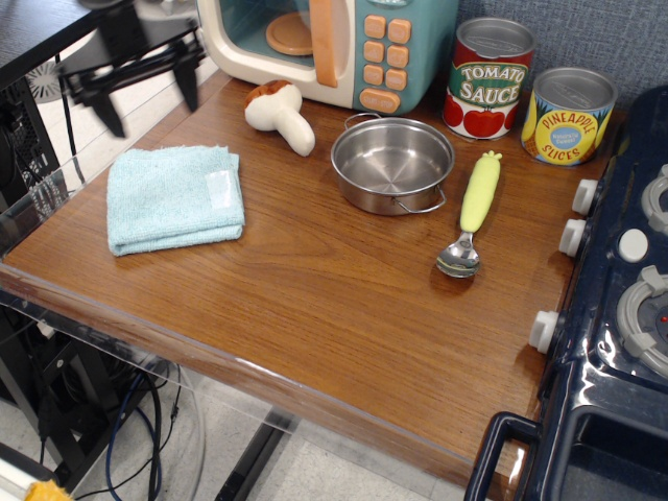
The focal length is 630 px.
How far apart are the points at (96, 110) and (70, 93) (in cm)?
1.9
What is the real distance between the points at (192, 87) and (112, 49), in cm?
6.5
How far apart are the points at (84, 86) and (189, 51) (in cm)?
7.5
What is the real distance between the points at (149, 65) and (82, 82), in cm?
4.7
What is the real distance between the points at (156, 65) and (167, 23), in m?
0.030
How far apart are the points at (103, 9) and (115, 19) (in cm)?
1.6
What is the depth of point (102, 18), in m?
0.398
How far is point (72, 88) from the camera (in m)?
0.434
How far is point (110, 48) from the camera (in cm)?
41.5
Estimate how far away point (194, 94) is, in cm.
47.1
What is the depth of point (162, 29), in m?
0.438
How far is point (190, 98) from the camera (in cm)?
47.3
